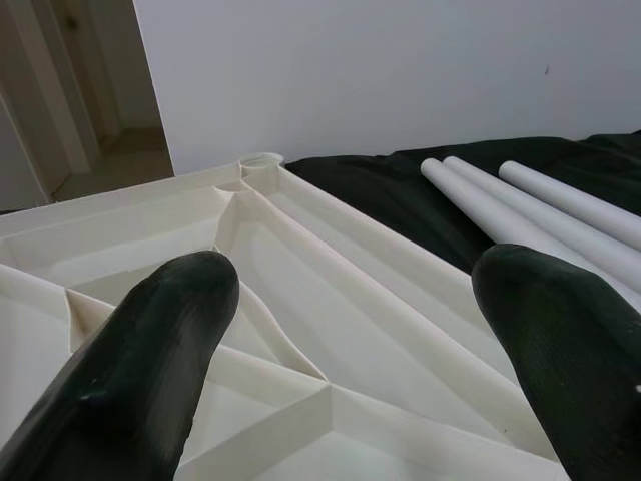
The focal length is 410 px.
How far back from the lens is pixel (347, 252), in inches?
Pixel (347, 252) sits about 14 in away.
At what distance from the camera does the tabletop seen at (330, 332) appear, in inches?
It's about 11 in away.
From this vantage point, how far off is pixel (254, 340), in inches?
Close to 10 in.
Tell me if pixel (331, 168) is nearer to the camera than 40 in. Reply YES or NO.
YES
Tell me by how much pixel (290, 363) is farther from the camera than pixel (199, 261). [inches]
Roughly 5 in.
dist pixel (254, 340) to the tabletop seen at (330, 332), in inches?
approx 2 in
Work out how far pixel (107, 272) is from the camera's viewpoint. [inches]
Roughly 13 in from the viewpoint.
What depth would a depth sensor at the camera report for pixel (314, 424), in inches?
Its depth is about 8 in.
